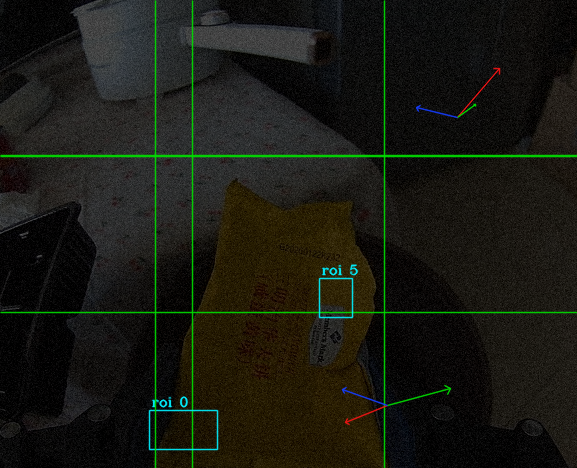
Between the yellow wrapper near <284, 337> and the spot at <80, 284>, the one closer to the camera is the yellow wrapper near <284, 337>.
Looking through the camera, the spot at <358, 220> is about 292mm away.
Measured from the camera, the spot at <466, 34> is 460mm away.
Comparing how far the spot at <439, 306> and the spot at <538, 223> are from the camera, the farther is the spot at <538, 223>.
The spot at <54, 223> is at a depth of 137mm.
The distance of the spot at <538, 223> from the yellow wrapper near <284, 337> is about 837mm.
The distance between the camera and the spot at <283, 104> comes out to 374mm.
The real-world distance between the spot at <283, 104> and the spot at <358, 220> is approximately 186mm.
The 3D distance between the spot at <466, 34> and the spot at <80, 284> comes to 704mm.
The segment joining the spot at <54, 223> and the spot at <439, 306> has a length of 269mm.
